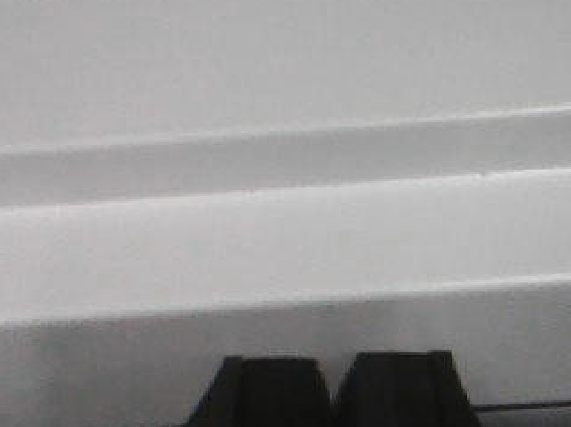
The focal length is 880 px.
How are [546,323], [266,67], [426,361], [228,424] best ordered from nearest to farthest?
[228,424] < [426,361] < [546,323] < [266,67]

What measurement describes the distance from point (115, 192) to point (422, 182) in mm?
54

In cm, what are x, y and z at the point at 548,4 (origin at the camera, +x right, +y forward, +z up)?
(5.4, 17.8, 4.3)

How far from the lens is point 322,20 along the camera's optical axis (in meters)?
0.181

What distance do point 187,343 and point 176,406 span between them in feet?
0.044

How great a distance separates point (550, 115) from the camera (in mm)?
148

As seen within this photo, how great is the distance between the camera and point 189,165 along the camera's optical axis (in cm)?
15.5

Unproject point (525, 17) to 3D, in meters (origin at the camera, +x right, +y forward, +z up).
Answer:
(0.048, 0.174, 0.039)

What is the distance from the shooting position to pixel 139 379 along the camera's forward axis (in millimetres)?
148

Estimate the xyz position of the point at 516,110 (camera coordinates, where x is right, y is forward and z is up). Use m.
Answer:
(0.039, 0.149, 0.018)

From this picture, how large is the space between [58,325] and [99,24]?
0.074 m

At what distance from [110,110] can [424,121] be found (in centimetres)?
5.6

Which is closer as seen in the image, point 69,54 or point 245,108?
point 245,108

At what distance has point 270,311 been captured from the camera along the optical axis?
5.45 inches

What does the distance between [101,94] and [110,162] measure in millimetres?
18

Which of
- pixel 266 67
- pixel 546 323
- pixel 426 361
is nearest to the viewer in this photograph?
pixel 426 361

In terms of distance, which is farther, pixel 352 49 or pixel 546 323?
pixel 352 49

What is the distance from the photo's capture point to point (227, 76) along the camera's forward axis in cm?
16.7

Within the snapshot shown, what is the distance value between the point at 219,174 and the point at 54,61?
0.152 feet

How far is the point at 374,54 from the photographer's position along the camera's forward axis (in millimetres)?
168

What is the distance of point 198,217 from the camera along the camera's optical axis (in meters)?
0.154

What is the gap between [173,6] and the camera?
7.57 inches

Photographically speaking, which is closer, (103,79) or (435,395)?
(435,395)
